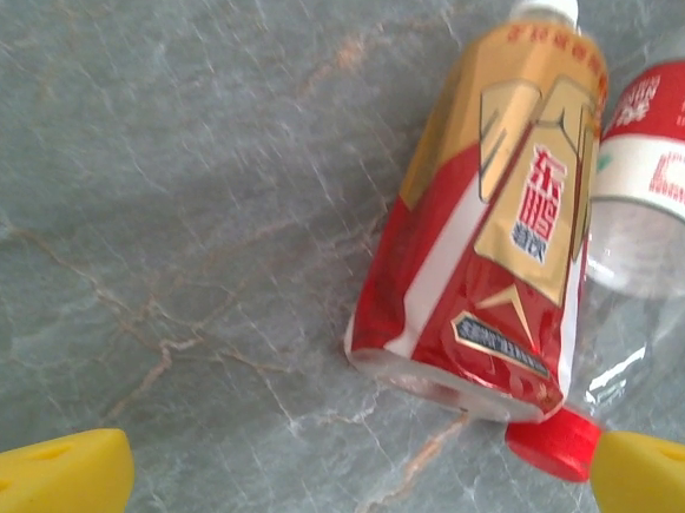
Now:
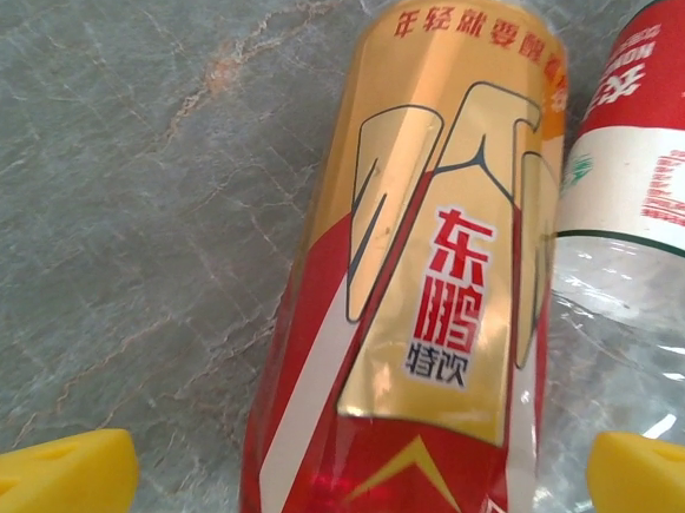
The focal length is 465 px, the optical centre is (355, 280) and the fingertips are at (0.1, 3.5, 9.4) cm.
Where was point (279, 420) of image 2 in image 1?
[428, 254]
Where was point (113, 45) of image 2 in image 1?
[273, 17]
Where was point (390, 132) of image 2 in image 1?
[507, 94]
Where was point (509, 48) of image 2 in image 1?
[582, 62]
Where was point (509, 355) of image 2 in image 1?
[569, 250]
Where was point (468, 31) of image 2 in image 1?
[558, 44]
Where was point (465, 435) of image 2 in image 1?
[540, 293]
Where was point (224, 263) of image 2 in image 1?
[337, 189]
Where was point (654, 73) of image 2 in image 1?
[657, 105]
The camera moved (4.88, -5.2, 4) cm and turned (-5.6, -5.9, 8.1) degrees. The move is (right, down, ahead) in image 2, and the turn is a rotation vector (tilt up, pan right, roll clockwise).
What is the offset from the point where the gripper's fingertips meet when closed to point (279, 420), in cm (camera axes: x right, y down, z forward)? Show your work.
Match in image 1: (428, 254)
Lens distortion: small
Corrected for the turn = (428, 254) rotated by (5.6, 5.9, -8.1) degrees = (471, 193)
Shift in y = 193 − 420 = -227 px
Pixels from centre = 193 − 280 = -87 px
Depth = (focal length × move down − pixels from centre × move ahead) / shift = (465 × (-5.2) − (-87) × 4) / (-227) = (-2418 − (-348)) / (-227) = -2070 / (-227) = 9.1 cm
Right of the camera = (x − centre x) × depth / focal length = (279 − 355) × 9.1 / 465 = -1.5 cm
Down from the camera = (y − centre y) × depth / focal length = (420 − 280) × 9.1 / 465 = 2.7 cm
From the fingertips = (right, down, depth) − fingertips = (-1.5, 2.7, 9.1) − (0.1, 3.5, 9.4) = (-1.6, -0.8, -0.3) cm
Between the fingers? yes
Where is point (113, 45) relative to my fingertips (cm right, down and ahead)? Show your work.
Match in image 1: (273, 17)
Lens distortion: small
Corrected for the turn = (273, 17) rotated by (5.6, 5.9, -8.1) degrees = (277, -29)
Shift in x = 277 − 113 = 164 px
Pixels from centre = 277 − 355 = -78 px
Depth = (focal length × move right − pixels from centre × move ahead) / shift = (465 × 4.88 − (-78) × 4) / 164 = (2269.2 − (-312)) / 164 = 2581.2 / 164 = 15.7 cm
Right of the camera = (x − centre x) × depth / focal length = (113 − 355) × 15.7 / 465 = -8.2 cm
Down from the camera = (y − centre y) × depth / focal length = (45 − 280) × 15.7 / 465 = -7.9 cm
From the fingertips = (right, down, depth) − fingertips = (-8.2, -7.9, 15.7) − (0.1, 3.5, 9.4) = (-8.3, -11.4, 6.3) cm
Between the fingers? no
